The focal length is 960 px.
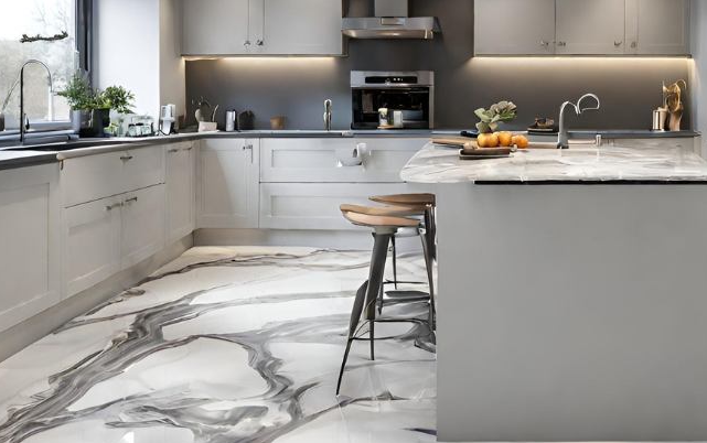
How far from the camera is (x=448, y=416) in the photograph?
3034 mm

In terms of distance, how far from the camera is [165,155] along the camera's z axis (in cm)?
662

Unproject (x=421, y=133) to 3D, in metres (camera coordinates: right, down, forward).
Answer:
(0.54, -0.68, 7.46)

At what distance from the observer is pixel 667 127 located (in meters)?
7.41

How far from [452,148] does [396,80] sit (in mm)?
2992

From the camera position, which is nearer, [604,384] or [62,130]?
[604,384]

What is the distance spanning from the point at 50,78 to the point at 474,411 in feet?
12.6

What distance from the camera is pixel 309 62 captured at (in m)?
8.11

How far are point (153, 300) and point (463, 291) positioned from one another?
298cm

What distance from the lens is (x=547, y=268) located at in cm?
298

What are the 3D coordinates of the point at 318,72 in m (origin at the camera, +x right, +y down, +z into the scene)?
(-0.29, -1.25, 8.12)

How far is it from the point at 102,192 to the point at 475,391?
2.90 metres

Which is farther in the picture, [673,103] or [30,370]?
[673,103]

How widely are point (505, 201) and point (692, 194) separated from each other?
1.91 feet

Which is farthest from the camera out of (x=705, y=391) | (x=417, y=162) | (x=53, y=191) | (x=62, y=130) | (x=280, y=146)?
(x=280, y=146)

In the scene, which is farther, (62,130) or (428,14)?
(428,14)

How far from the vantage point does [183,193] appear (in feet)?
23.5

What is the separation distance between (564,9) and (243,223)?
306cm

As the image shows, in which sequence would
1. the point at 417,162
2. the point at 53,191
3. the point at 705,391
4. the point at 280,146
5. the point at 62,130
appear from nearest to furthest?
the point at 705,391, the point at 417,162, the point at 53,191, the point at 62,130, the point at 280,146

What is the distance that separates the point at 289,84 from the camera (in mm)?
8162

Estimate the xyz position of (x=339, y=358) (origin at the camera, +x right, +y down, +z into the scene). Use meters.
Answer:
(-0.06, 0.59, 4.14)

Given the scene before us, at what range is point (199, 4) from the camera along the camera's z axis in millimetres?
7853

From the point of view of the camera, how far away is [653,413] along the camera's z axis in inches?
116
